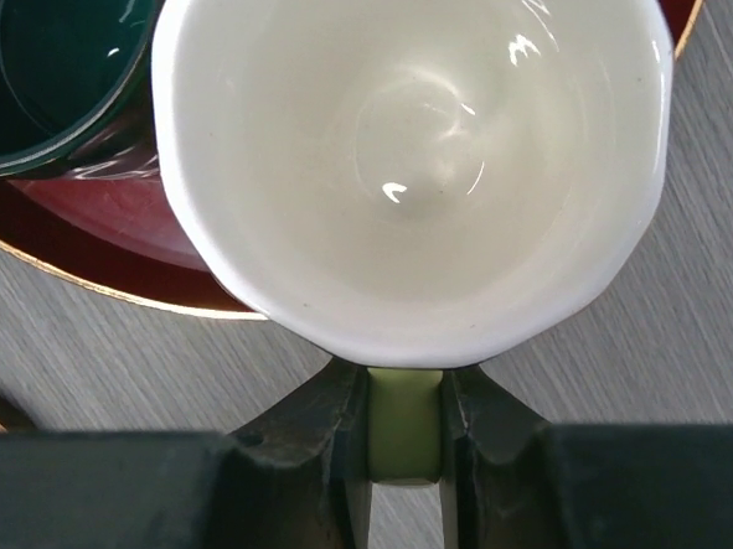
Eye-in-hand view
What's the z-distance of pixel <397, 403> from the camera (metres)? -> 0.103 metres
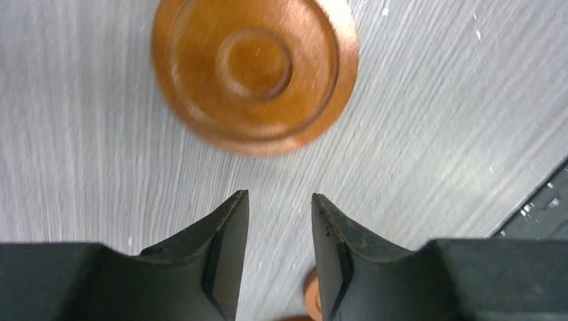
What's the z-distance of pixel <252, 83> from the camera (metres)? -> 0.163 metres
